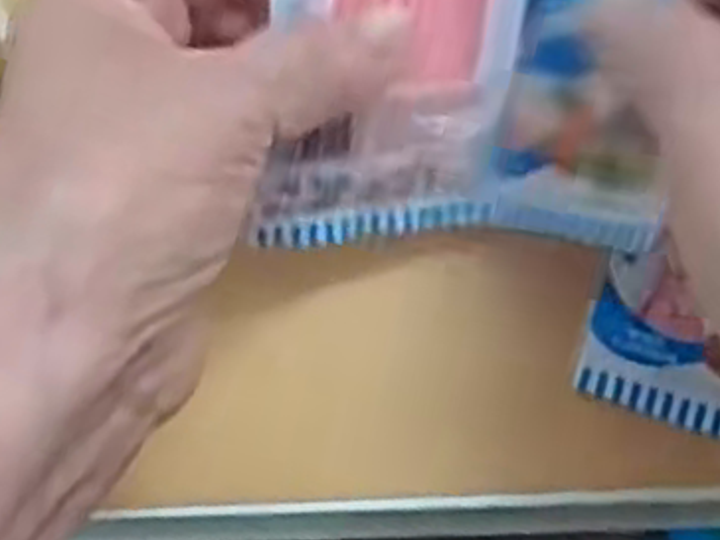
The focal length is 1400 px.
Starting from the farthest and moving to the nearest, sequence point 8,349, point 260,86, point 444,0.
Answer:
1. point 444,0
2. point 260,86
3. point 8,349

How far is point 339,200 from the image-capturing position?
340mm

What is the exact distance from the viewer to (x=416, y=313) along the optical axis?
37.5 centimetres

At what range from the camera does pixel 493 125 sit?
347 millimetres

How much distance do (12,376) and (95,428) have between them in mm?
24

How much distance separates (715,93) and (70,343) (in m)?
0.134

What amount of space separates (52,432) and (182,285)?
37 millimetres

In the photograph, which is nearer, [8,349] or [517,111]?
[8,349]

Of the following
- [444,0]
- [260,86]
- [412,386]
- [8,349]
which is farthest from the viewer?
[412,386]

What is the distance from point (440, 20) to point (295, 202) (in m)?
0.055

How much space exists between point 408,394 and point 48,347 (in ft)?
0.469

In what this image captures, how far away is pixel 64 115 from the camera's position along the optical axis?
276 millimetres

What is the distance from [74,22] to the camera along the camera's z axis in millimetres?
285

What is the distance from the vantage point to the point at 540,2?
0.335 meters

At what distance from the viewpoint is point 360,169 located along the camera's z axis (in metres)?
0.337

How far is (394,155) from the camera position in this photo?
13.35 inches

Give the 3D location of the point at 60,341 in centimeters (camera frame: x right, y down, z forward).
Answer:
(-5.6, 1.3, 25.8)

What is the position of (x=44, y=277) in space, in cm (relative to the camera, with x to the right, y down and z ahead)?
(-5.9, 0.1, 25.8)

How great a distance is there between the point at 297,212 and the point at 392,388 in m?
0.066

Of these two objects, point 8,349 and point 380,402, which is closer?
point 8,349

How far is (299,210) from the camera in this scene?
0.339 m

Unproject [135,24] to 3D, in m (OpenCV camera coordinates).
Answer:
(-0.046, -0.050, 0.287)

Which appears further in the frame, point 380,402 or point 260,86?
point 380,402
